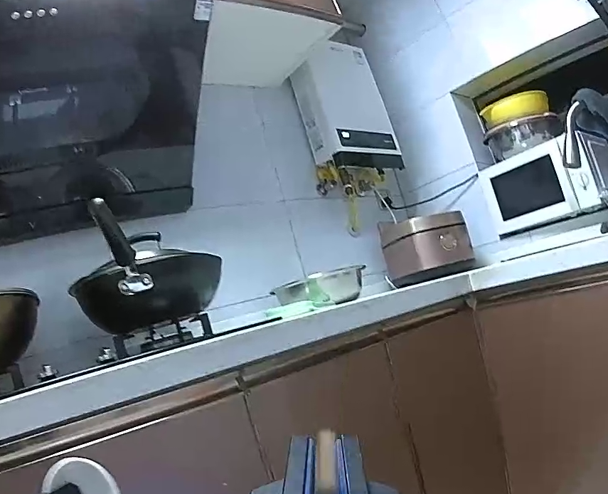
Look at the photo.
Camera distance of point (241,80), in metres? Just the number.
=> 1.469
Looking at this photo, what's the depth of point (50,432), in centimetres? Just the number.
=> 42.8
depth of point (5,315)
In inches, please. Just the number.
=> 23.8
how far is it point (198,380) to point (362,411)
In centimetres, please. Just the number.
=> 29.9
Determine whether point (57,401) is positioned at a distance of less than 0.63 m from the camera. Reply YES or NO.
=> YES
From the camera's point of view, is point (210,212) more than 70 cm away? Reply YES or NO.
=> YES
